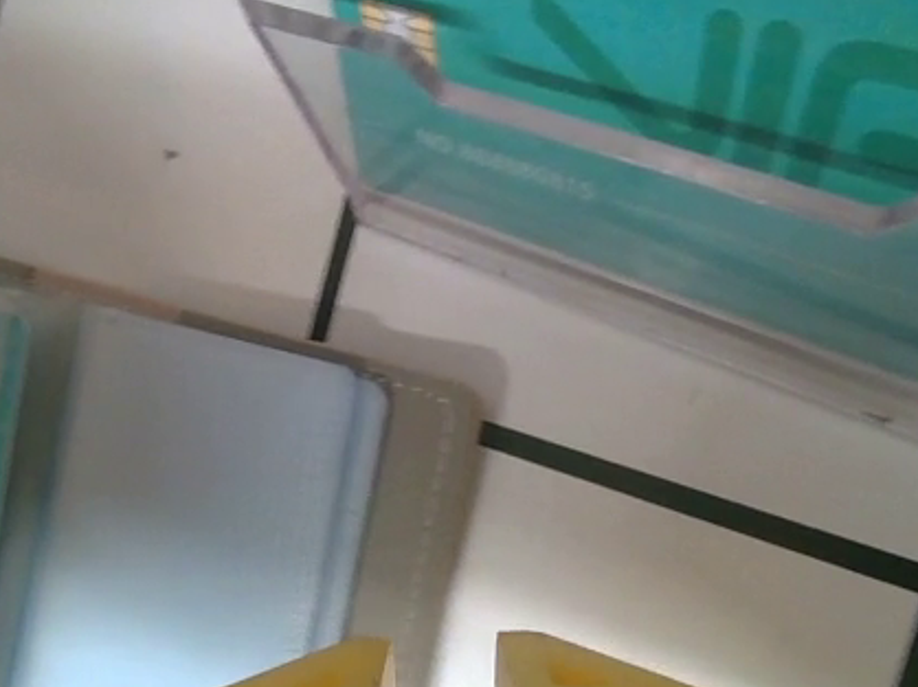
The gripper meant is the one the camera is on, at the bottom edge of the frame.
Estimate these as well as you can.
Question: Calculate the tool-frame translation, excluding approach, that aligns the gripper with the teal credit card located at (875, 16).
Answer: right by 36 millimeters, up by 66 millimeters

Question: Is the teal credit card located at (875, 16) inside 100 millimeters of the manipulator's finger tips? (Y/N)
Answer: Y

